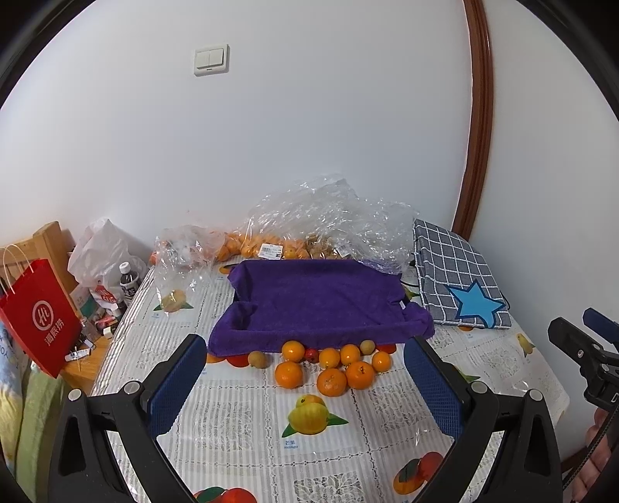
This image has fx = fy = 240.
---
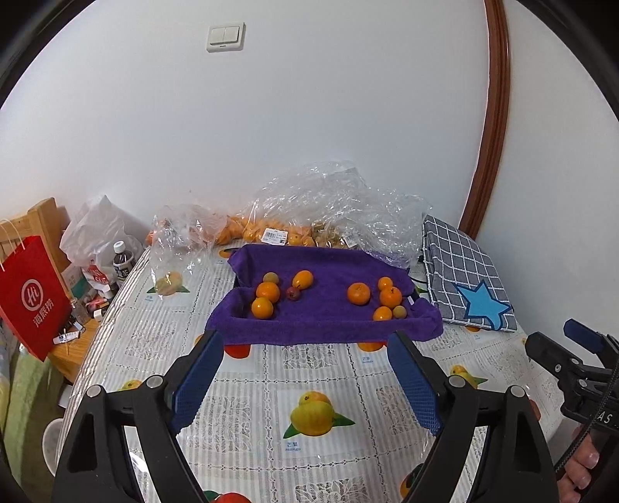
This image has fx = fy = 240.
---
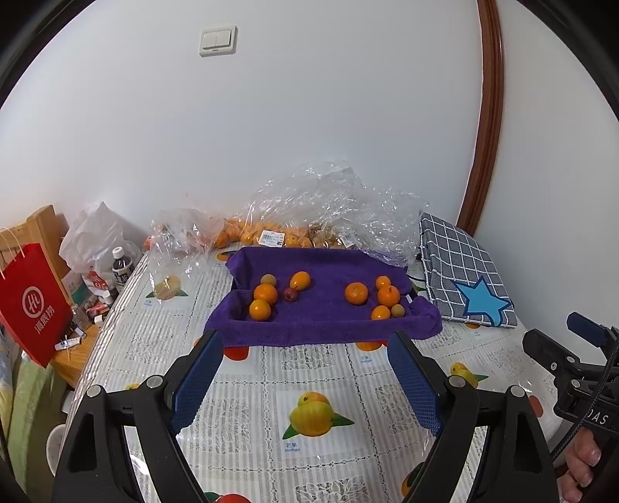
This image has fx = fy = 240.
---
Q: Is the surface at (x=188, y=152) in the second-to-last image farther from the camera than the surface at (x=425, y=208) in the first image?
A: No.
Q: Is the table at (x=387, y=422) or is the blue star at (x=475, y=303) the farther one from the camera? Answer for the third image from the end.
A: The blue star.
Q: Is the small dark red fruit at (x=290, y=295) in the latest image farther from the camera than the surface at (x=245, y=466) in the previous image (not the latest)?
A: Yes.
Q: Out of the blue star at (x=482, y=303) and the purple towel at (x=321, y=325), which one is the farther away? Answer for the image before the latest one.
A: The blue star.
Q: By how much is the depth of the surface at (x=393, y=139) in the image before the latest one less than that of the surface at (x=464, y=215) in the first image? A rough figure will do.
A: 13 centimetres.
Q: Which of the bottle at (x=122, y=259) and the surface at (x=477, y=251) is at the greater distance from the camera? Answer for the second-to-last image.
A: The surface at (x=477, y=251).
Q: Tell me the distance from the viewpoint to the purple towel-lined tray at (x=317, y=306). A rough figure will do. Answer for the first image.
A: Approximately 45 centimetres.
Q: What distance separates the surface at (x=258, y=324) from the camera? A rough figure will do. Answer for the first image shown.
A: Approximately 40 centimetres.
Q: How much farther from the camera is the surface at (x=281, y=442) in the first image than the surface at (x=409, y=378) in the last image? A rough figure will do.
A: 15 centimetres.
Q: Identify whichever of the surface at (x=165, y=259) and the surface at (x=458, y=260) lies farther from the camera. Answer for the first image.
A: The surface at (x=458, y=260).
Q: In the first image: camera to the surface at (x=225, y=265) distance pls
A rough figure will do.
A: Approximately 55 centimetres.
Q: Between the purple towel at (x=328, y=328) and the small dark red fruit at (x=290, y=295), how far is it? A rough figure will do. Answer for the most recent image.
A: Approximately 10 centimetres.
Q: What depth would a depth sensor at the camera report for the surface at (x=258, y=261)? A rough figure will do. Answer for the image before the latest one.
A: Approximately 47 centimetres.
